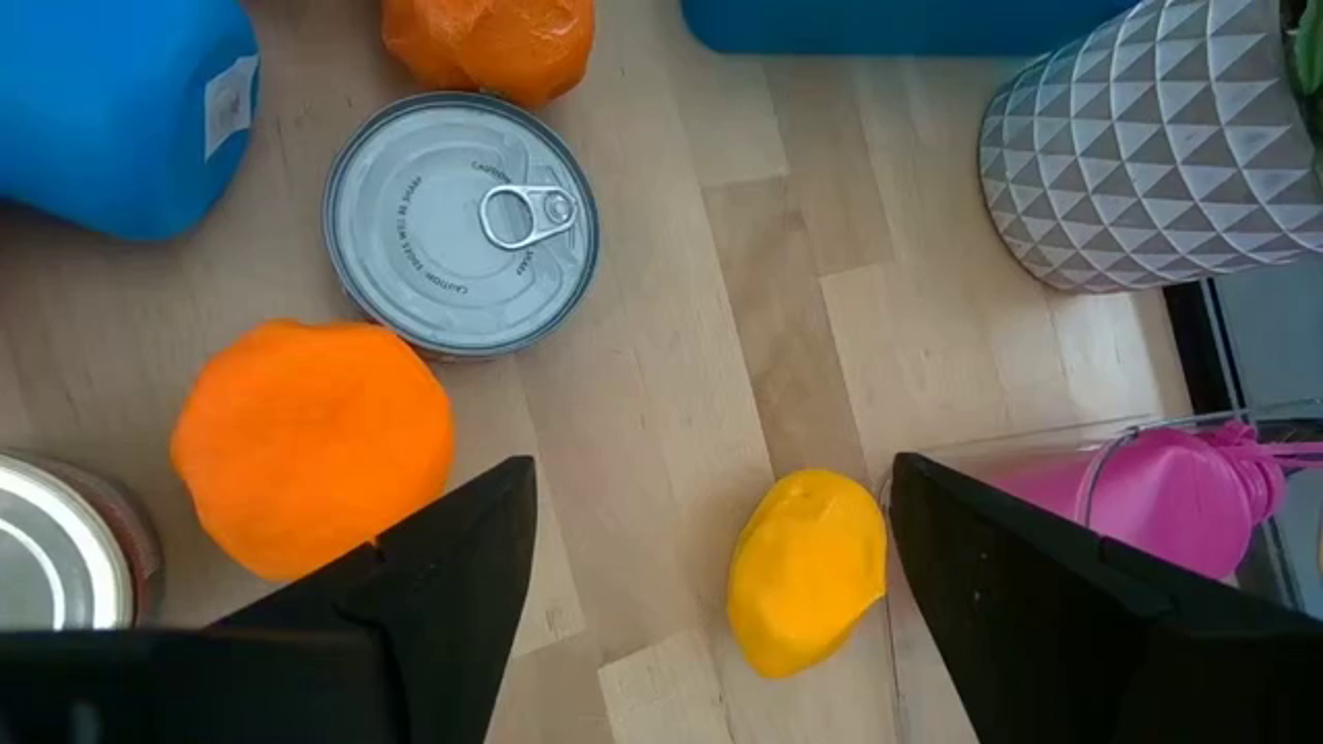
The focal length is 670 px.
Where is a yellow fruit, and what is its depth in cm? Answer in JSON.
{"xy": [807, 587], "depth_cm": 23.7}
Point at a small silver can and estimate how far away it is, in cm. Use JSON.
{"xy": [462, 228], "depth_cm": 21.6}
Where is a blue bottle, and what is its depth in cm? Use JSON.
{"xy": [131, 71], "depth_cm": 15.4}
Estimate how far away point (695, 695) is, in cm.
26.6
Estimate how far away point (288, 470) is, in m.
0.169
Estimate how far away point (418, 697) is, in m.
0.065
